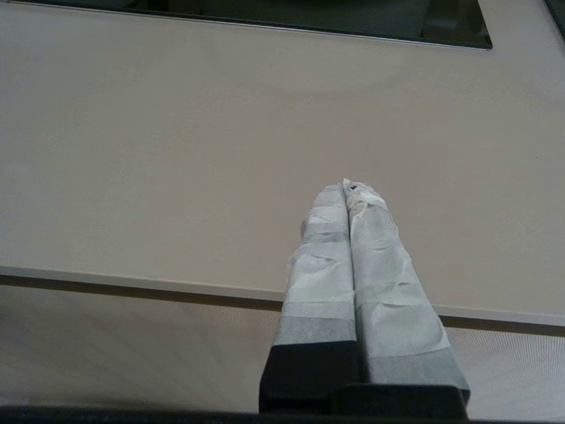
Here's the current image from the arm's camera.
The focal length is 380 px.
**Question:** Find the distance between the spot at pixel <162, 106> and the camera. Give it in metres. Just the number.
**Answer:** 0.309

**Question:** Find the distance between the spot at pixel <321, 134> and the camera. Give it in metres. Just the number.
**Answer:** 0.290

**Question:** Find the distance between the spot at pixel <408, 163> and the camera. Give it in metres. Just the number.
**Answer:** 0.273

